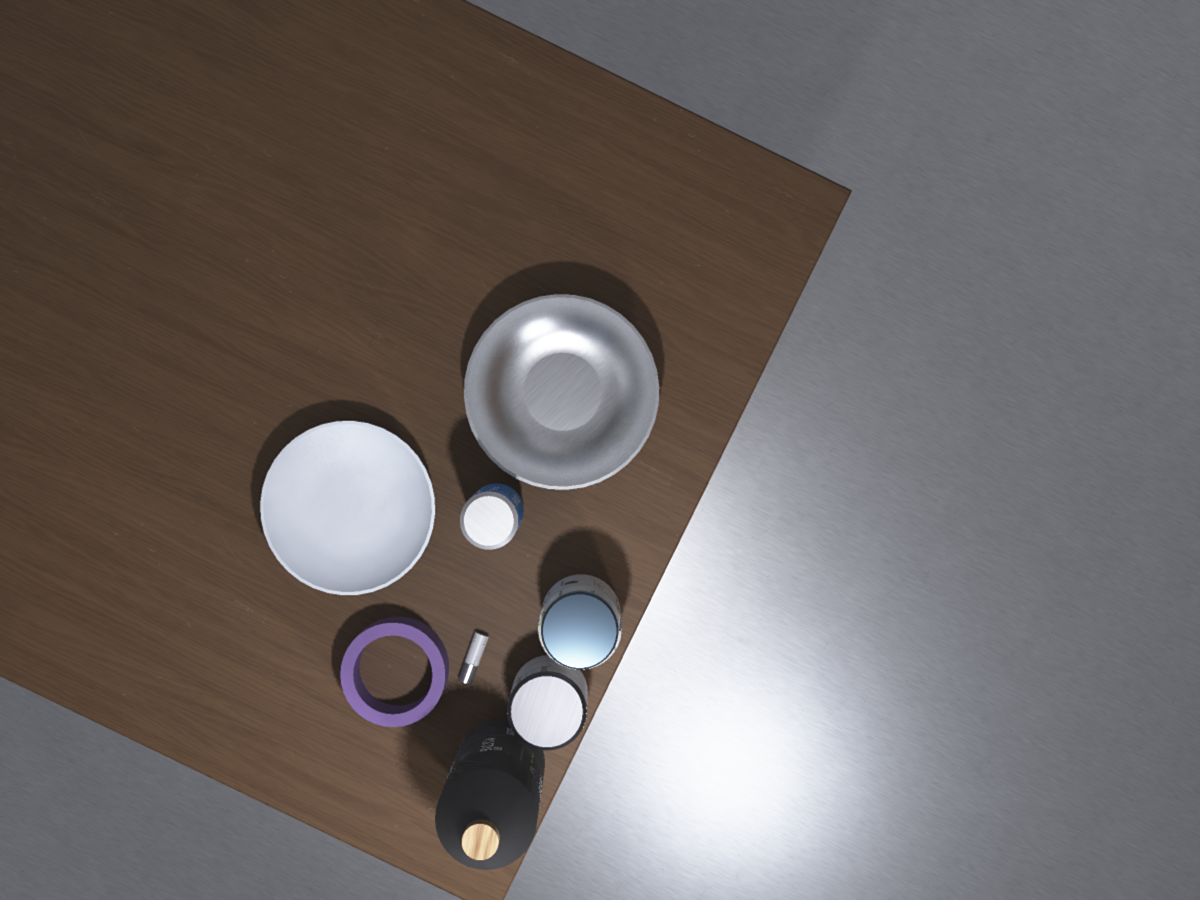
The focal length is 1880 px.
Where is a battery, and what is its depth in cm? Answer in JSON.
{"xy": [473, 658], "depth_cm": 182.9}
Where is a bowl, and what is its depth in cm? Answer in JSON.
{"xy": [347, 508], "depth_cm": 183.3}
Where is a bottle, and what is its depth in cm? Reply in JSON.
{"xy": [490, 798], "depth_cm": 158.1}
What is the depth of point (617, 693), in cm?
269.4
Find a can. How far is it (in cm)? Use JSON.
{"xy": [547, 704], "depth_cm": 173.5}
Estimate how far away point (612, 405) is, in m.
1.828
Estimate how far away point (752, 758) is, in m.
2.698
